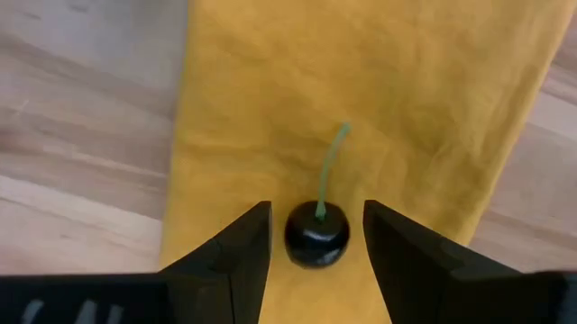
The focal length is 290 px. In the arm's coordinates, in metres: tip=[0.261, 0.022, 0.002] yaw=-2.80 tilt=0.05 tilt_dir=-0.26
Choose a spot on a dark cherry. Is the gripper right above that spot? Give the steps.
Dark cherry: pixel (316, 231)
Where the gripper would land: (322, 212)
Error right in the picture ≈ -0.002 m
Error up in the picture ≈ -0.006 m
Picture right, in the arm's axes = (cos(yaw), sin(yaw)) = (cos(-2.80), sin(-2.80)) = (-0.942, -0.335)
Picture up, in the arm's axes = (-sin(yaw), cos(yaw)) = (0.335, -0.942)
Move = error right × picture right + error up × picture up = -0.002 × (-0.942, -0.335) + (-0.006) × (0.335, -0.942) = (0.000, 0.006) m
New position = tip + move = (0.261, 0.022) + (0.000, 0.006) = (0.261, 0.028) m
Length of the move = √(0.000² + 0.006²) = 0.006 m
Lined up (within 0.02 m)? 0.006 < 0.02, so yes
